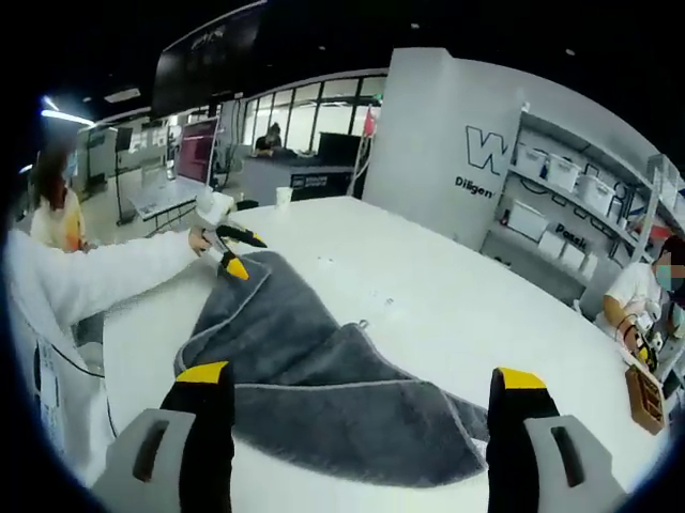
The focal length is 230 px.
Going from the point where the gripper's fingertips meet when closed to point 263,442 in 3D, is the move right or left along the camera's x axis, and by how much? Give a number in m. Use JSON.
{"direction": "left", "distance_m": 0.121}

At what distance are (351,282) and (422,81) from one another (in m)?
2.79

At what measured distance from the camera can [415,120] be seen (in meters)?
2.24

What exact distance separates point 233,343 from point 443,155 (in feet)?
8.85

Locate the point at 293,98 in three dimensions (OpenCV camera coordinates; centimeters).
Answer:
(-142.1, -393.4, 406.8)

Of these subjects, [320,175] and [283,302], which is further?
[320,175]

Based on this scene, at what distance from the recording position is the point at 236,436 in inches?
7.59

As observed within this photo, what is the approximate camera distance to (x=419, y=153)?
2.41 meters

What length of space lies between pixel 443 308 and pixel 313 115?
4831mm

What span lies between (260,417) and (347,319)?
24.9 centimetres

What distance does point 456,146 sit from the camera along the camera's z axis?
2.13m

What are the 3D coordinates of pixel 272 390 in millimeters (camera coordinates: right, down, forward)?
(-112, 169, 262)

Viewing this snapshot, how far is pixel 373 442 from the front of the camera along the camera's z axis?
0.22 metres

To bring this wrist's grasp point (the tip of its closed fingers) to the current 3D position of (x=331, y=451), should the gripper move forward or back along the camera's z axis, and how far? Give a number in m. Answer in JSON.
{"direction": "forward", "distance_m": 0.078}

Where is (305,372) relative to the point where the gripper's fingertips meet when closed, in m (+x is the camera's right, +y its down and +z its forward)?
(-0.081, 0.095, 0.164)

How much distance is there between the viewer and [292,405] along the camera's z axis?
0.25 m

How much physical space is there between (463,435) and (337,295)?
372 mm

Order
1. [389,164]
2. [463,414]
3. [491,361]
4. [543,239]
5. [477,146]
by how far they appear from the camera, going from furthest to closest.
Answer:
[389,164], [477,146], [543,239], [491,361], [463,414]

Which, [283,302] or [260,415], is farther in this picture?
[283,302]

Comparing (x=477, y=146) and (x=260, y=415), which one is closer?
(x=260, y=415)

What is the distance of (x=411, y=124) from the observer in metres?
2.29

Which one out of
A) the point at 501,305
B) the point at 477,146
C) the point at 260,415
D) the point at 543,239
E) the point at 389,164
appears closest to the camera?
the point at 260,415

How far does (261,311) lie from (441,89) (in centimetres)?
288.9

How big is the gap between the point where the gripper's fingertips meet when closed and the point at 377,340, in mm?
281

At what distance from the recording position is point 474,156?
204.1 cm

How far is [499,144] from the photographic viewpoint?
180.5cm

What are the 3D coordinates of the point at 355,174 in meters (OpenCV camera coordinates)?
(0.016, -1.198, 2.767)
